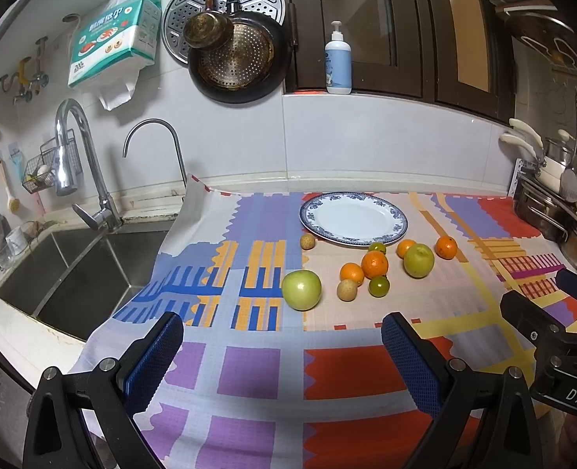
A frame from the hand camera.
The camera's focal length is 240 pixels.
Compare the cloth @ (246,355) with the wall @ (238,132): which one is closer to the camera?
=> The cloth.
Compare the surface at (126,291) with the surface at (186,49): which one is closer to the camera?
=> The surface at (186,49).
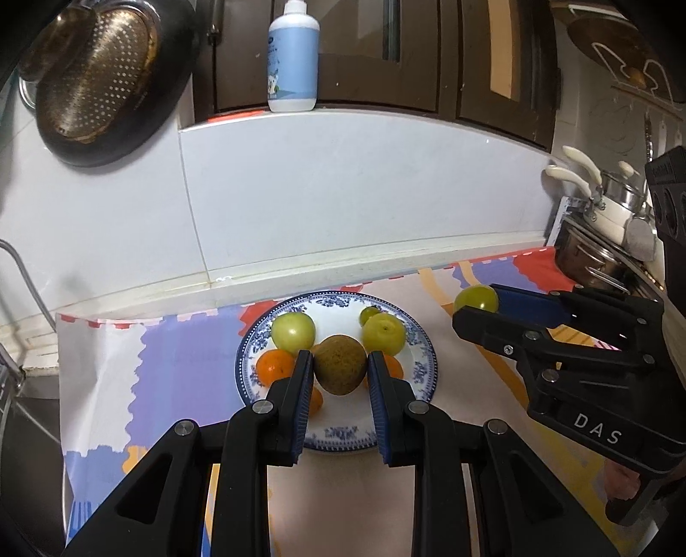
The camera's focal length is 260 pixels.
Compare the persimmon @ (275,367) with the surface at (363,111): which one is closer to the camera?
=> The persimmon @ (275,367).
Compare the brown kiwi @ (341,364) with the surface at (339,151): which one is closer to the camera?
=> The brown kiwi @ (341,364).
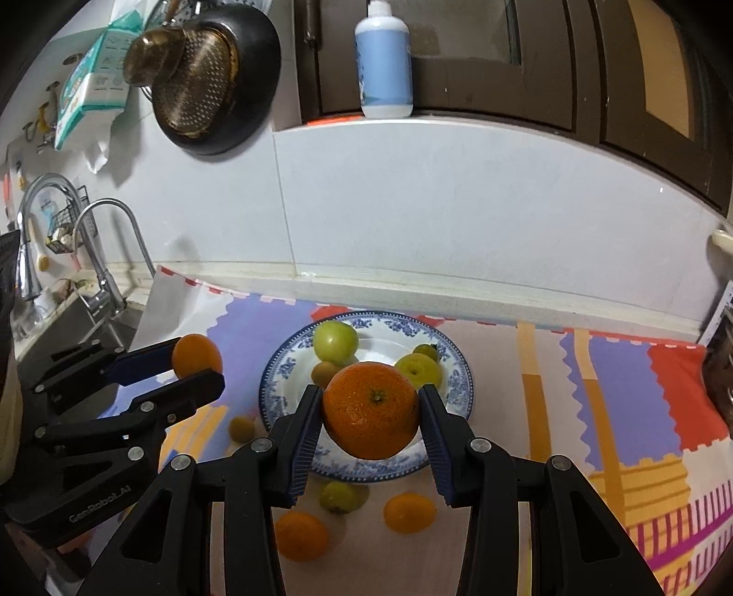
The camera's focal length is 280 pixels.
Compare the green fruit @ (339,498) with the surface at (301,100): which one is closer to the camera?
=> The green fruit @ (339,498).
Compare the small yellow fruit @ (242,429) with the surface at (262,336): which one is closer to the camera?
=> The small yellow fruit @ (242,429).
